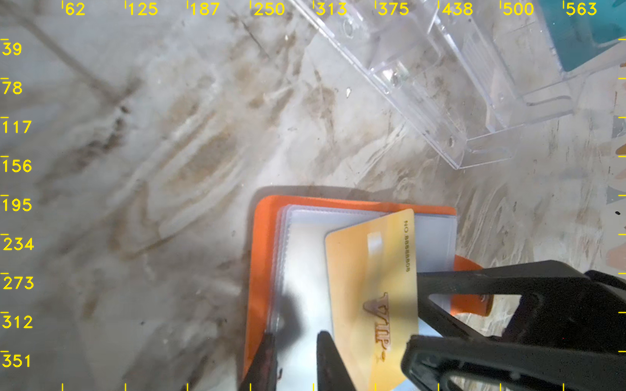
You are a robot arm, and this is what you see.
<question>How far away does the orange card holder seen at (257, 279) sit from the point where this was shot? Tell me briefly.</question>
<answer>Roughly 96mm.</answer>
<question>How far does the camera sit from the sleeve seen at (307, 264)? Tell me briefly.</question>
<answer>105mm.</answer>
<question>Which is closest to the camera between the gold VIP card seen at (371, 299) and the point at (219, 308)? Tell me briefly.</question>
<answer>The point at (219, 308) is in front.</answer>
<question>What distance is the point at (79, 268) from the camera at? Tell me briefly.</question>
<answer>Approximately 69mm.</answer>
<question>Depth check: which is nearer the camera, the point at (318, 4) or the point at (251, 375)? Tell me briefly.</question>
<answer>The point at (251, 375) is nearer the lens.</answer>
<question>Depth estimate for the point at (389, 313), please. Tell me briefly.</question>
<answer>124mm.</answer>
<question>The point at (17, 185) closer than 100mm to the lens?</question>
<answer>Yes.</answer>
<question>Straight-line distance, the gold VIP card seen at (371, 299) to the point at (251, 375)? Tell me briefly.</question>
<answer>Around 66mm, point to point.</answer>
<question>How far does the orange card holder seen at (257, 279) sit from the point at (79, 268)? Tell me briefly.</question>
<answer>I get 54mm.</answer>
